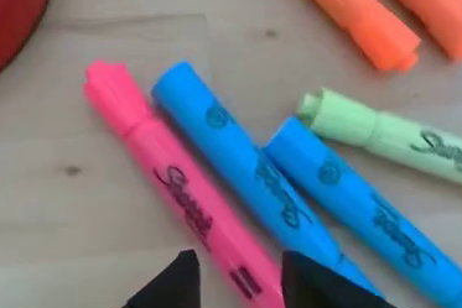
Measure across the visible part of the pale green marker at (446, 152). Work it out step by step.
Actual size ≈ 1.7 cm
Opposite edges: (439, 174), (453, 135)
Size in the image = √((453 − 439)² + (174 − 135)²) = 41 px
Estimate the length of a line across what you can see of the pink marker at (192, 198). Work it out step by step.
Actual size ≈ 1.7 cm
Opposite edges: (175, 212), (211, 185)
Size in the image = √((211 − 175)² + (212 − 185)²) = 45 px
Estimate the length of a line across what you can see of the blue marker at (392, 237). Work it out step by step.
Actual size ≈ 1.7 cm
Opposite edges: (379, 253), (408, 220)
Size in the image = √((408 − 379)² + (253 − 220)²) = 44 px
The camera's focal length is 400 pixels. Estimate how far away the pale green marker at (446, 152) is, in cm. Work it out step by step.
Depth = focal length × actual size ÷ size in the image = 400 × 1.7 ÷ 41 = 16.6 cm
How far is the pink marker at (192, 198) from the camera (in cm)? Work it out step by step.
Depth = focal length × actual size ÷ size in the image = 400 × 1.7 ÷ 45 = 15.1 cm
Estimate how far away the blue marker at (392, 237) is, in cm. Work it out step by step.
Depth = focal length × actual size ÷ size in the image = 400 × 1.7 ÷ 44 = 15.5 cm
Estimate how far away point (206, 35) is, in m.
0.171
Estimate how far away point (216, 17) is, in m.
0.173
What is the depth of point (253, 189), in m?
0.150
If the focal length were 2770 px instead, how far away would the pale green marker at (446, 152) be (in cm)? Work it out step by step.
Depth = focal length × actual size ÷ size in the image = 2770 × 1.7 ÷ 41 = 114.9 cm
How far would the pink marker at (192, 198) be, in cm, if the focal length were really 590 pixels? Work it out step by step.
Depth = focal length × actual size ÷ size in the image = 590 × 1.7 ÷ 45 = 22.3 cm
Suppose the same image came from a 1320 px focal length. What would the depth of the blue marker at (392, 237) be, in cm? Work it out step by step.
Depth = focal length × actual size ÷ size in the image = 1320 × 1.7 ÷ 44 = 51.0 cm
